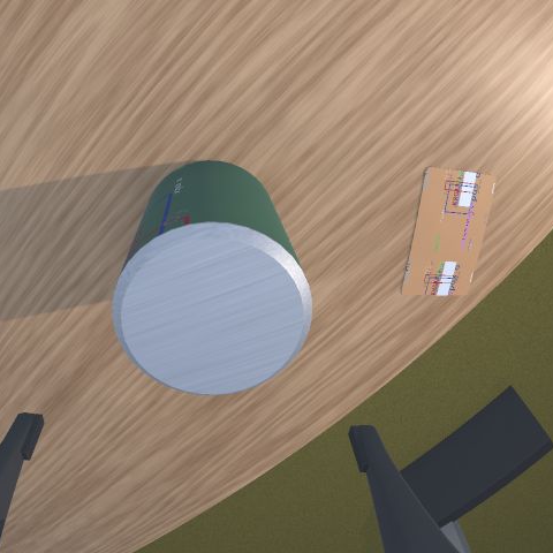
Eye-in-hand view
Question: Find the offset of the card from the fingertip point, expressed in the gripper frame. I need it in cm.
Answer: 15.6cm to the right; 1.5cm up; 14.4cm forward

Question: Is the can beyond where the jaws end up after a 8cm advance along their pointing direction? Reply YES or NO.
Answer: NO

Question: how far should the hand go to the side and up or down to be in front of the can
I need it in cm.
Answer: 0.5cm to the right; 3.5cm up

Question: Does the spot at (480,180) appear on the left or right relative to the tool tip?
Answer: Right

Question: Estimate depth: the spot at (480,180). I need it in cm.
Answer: 24.8cm

